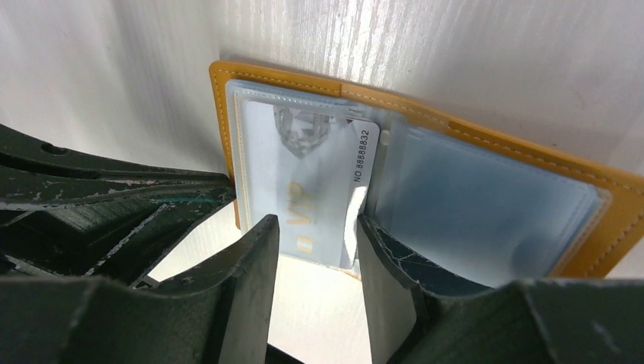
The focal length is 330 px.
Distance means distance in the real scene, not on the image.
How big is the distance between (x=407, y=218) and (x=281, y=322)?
0.166 m

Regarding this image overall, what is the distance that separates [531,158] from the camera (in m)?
0.103

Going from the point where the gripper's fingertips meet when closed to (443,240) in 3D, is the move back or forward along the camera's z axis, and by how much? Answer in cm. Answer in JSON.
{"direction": "back", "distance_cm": 2.3}

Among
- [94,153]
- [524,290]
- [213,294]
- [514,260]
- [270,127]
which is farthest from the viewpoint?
[94,153]

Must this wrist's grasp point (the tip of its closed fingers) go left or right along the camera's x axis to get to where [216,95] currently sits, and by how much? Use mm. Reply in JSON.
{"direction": "left", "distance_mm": 46}

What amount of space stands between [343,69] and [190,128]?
0.098 metres

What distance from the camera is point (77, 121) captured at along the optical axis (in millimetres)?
229

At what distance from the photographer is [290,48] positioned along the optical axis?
127 mm

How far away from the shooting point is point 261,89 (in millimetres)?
134

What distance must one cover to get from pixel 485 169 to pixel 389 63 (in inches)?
1.89

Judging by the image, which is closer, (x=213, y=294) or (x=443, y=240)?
(x=213, y=294)

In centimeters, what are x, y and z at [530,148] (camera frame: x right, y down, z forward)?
(6.6, -1.1, 10.3)

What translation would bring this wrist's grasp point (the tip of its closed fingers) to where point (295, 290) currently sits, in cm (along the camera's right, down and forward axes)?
(-1.5, 5.5, 6.8)

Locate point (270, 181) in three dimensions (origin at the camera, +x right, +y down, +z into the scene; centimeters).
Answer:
(-2.3, -0.1, 15.5)

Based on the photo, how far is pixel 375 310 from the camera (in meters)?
0.094

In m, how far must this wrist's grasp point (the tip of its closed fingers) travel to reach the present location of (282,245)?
0.036

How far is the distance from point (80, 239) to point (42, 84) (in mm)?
148

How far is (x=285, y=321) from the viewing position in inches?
9.73

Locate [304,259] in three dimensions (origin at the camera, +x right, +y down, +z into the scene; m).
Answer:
(-0.008, 0.041, 0.176)

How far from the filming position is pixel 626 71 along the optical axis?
0.285 feet

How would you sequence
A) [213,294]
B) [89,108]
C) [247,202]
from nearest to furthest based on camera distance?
1. [213,294]
2. [247,202]
3. [89,108]

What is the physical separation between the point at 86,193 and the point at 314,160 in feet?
0.307

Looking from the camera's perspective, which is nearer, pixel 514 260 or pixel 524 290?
pixel 524 290

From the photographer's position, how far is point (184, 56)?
6.04 inches

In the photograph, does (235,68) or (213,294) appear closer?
(213,294)

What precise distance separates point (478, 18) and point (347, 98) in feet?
0.163

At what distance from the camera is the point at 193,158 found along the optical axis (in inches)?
7.52
